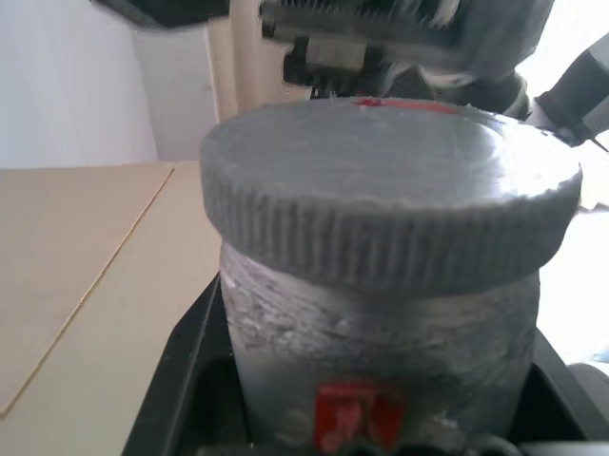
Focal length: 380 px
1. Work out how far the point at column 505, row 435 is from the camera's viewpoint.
Approx. 6.5cm
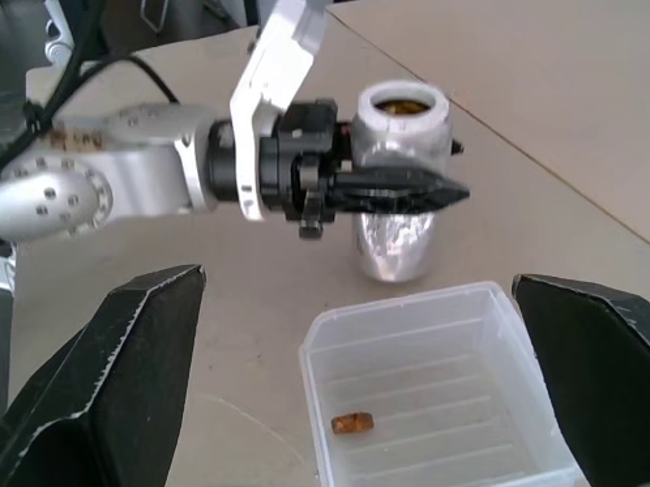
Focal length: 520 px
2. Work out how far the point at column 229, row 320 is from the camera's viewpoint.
Approx. 31.6cm
